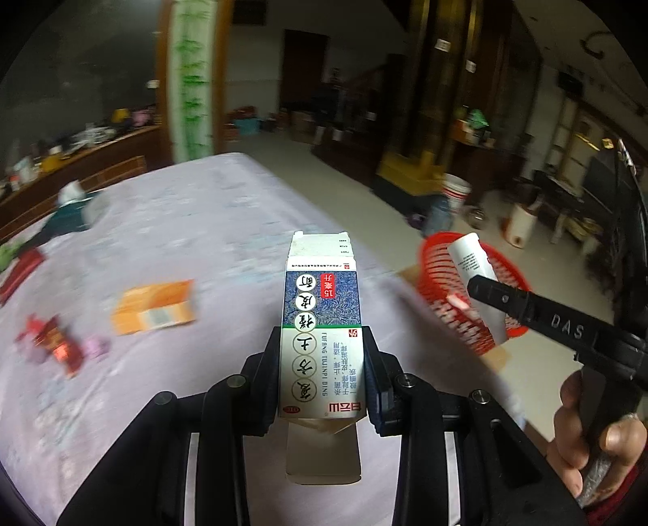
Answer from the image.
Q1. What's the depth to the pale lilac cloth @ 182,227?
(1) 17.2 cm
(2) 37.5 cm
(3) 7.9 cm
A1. (2)

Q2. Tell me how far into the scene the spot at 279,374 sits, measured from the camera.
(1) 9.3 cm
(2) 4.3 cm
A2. (1)

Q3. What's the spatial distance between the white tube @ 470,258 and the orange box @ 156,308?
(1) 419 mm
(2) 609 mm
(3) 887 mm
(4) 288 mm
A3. (4)

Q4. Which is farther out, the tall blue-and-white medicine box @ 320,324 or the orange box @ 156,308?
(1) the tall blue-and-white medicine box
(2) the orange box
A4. (2)

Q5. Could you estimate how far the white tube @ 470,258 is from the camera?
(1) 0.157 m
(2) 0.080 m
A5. (1)

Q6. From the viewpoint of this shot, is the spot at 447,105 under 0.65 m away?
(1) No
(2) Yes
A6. (1)

